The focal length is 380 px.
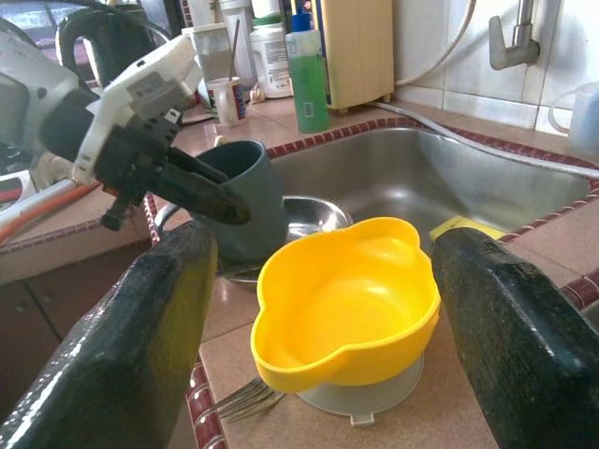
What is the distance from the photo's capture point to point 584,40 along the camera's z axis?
0.480 metres

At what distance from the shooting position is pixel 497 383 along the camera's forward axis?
0.070 m

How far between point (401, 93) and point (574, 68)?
35.6cm

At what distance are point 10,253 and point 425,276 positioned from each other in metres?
0.795

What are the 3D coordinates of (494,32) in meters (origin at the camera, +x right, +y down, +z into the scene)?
(0.262, -0.254, 0.505)

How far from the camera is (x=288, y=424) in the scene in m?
0.221

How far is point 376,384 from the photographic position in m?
0.214

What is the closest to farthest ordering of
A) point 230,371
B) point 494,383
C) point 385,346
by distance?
point 494,383
point 385,346
point 230,371

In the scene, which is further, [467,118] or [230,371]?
[467,118]

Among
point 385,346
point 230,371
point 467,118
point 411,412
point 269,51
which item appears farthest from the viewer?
point 269,51

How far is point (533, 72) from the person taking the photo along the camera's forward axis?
55.0 cm

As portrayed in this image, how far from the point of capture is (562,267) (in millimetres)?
304

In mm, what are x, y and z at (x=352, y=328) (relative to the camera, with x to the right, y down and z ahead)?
(34, 71, 245)

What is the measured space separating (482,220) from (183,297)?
24.45 inches

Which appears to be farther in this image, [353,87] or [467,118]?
[353,87]

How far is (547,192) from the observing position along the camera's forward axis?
485 millimetres

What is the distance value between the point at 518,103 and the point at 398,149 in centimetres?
20.8

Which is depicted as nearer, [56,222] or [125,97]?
[125,97]

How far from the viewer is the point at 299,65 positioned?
659 millimetres

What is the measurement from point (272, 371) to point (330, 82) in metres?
0.647

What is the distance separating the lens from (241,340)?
0.934ft

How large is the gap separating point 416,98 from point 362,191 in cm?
23.1

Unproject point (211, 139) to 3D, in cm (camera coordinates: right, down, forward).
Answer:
(-18.2, -16.4, 76.7)
